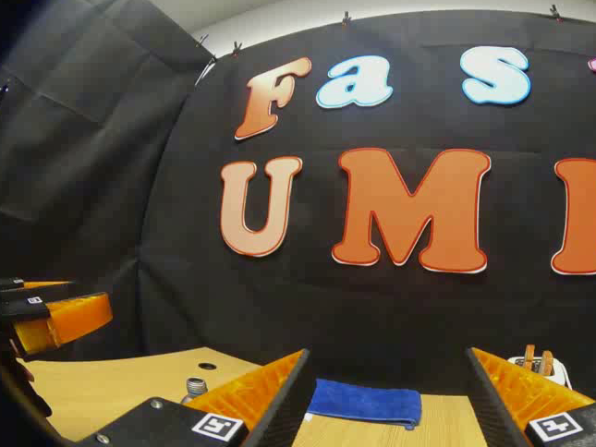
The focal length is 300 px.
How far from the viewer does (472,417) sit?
1.328 feet

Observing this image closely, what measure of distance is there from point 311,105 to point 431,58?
0.386 meters

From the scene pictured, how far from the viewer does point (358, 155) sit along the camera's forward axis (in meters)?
0.680

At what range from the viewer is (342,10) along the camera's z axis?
962mm

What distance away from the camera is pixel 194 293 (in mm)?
892

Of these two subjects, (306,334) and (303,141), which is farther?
(303,141)

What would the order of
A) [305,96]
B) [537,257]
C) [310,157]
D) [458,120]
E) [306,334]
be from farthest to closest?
[305,96] > [310,157] > [306,334] > [458,120] > [537,257]

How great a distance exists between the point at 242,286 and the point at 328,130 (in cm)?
53.3

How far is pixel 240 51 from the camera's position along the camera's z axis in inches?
43.17

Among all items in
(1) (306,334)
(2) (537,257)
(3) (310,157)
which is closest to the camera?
(2) (537,257)

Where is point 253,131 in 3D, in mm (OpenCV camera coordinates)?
(-156, -325, 896)

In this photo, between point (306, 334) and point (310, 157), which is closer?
point (306, 334)

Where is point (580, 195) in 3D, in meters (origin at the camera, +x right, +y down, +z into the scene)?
(0.571, -0.073, 0.394)

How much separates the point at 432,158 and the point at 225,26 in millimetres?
1330

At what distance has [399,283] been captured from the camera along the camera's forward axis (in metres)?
0.589

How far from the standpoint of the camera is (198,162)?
3.205 ft

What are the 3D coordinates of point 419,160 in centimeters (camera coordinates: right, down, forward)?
(26.6, -16.4, 60.3)

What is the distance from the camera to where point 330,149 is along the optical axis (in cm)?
73.4

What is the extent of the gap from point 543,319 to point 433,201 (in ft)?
1.256

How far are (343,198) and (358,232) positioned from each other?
0.102 m

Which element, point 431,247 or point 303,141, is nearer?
point 431,247

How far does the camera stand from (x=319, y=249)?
0.697 metres

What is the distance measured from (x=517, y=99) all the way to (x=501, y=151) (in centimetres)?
19.4
